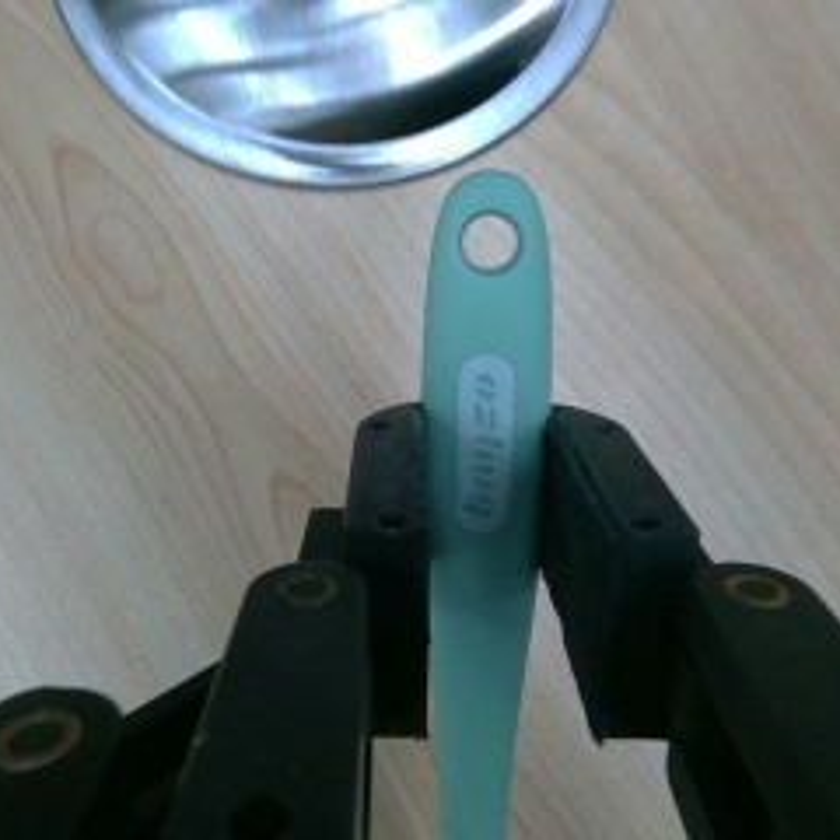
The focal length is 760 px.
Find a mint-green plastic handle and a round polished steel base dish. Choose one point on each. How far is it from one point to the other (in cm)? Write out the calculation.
Mint-green plastic handle: at (488, 306), depth ~ 9.3 cm
Round polished steel base dish: at (313, 92), depth ~ 18.6 cm
Difference in the image plane ~ 7.5 cm
Depth difference = 18.6 - 9.3 = 9.3 cm
Distance = sqrt(difference in the image plane**2 + depth difference**2) = sqrt(7.5**2 + 9.3**2) = 11.9 cm
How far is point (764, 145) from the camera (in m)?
0.19
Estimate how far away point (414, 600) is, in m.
0.08
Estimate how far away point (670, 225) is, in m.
0.19
